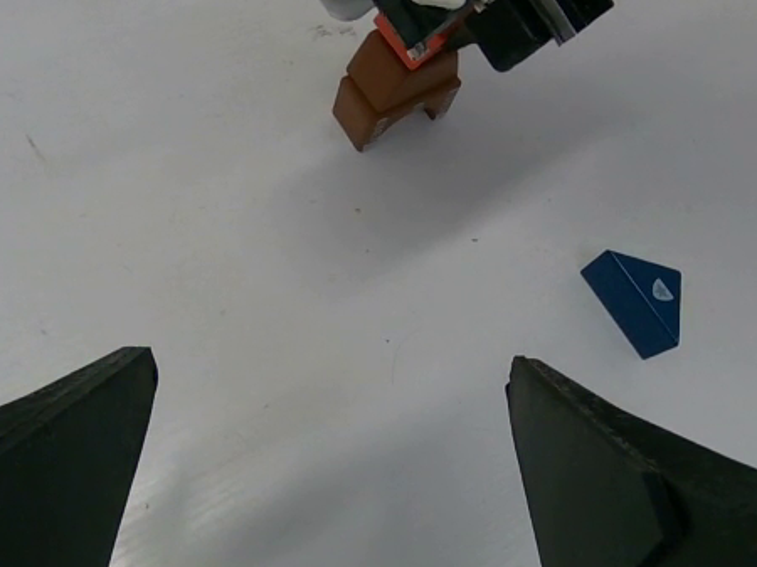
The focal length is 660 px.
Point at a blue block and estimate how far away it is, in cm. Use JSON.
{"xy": [640, 290], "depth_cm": 32.4}
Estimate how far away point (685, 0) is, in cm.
44.7
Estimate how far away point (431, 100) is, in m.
0.343
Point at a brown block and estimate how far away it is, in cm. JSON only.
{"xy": [381, 74], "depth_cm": 31.8}
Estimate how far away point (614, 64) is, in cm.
41.3
